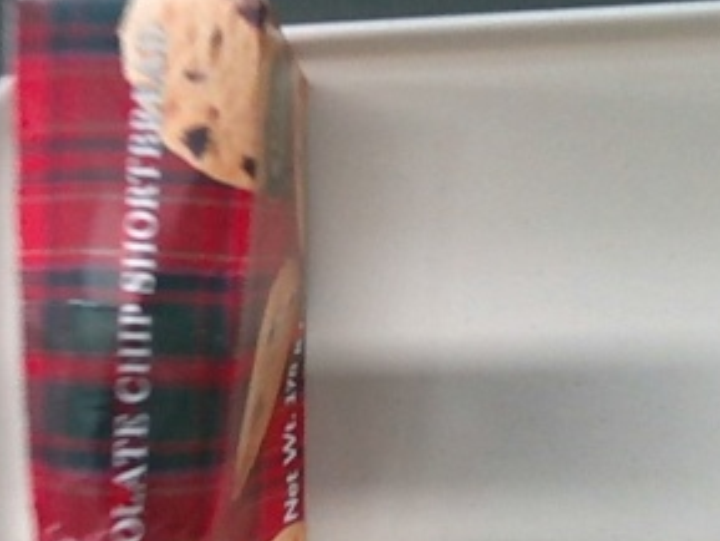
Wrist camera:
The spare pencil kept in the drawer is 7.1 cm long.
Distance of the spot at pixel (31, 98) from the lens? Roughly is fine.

~13 cm

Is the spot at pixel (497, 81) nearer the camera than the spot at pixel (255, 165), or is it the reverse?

the spot at pixel (255, 165)

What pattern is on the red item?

It has a tartan pattern of red, dark green and navy with thin pale lines.

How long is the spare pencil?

7.1 cm

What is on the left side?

It is a package of chocolate chip shortbread.

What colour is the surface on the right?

Off-white

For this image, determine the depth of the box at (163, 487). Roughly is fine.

~13 cm

